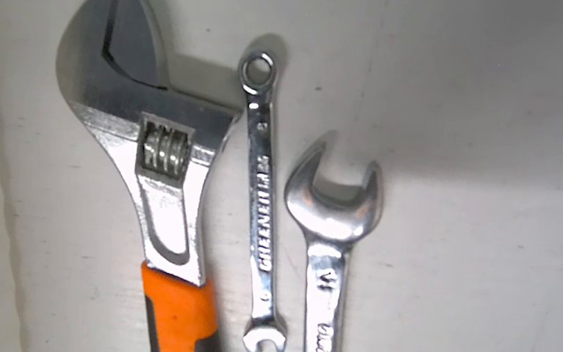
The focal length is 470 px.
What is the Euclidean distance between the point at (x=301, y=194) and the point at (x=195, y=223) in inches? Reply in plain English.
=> They're about 1.3 inches apart.
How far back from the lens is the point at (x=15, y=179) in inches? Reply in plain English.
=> 5.9 inches from the camera.
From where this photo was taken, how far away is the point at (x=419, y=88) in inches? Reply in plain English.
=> 5.6 inches or so.
